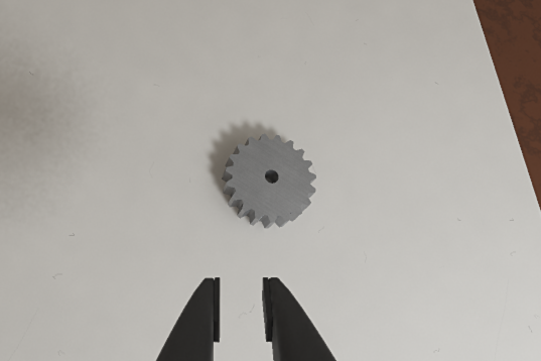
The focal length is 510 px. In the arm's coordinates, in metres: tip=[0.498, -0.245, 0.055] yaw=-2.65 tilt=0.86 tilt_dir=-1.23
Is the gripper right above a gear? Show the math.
Gear: pixel (278, 171)
Where the gripper would land, going straight down: (199, 315)
Offset right in the picture ≈ 0.042 m
Offset up in the picture ≈ 0.076 m
Picture right, in the arm's axes = (cos(yaw), sin(yaw)) = (cos(-2.65), sin(-2.65)) = (-0.882, -0.472)
Picture up, in the arm's axes = (-sin(yaw), cos(yaw)) = (0.472, -0.882)
Move = offset right · picture right + offset up · picture up = 0.042 · (-0.882, -0.472) + 0.076 · (0.472, -0.882) = (-0.001, -0.087) m
New position = tip + move = (0.498, -0.245) + (-0.001, -0.087) = (0.497, -0.332) m
Distance to move = √((-0.001)² + (-0.087)²) = 0.087 m
Lined up (within 0.02 m)? 0.087 ≥ 0.02, so no
